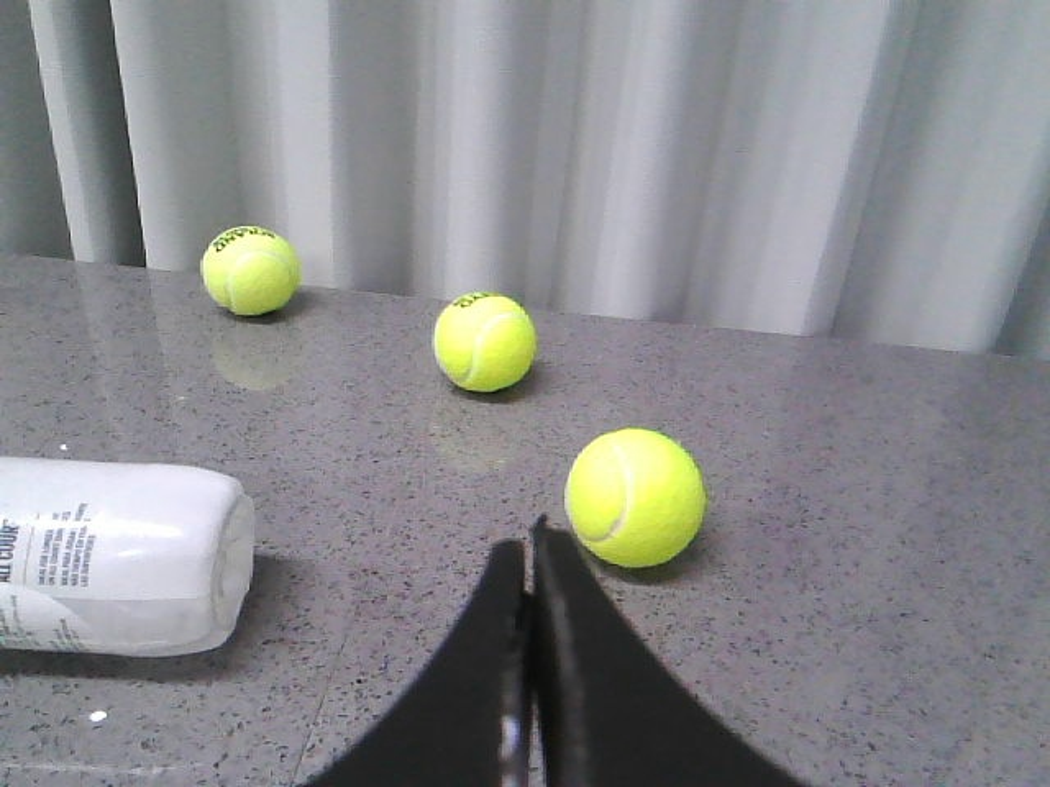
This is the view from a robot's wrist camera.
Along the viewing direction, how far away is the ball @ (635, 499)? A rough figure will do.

Roughly 37 centimeters from the viewpoint.

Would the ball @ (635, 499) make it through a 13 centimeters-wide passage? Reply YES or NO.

YES.

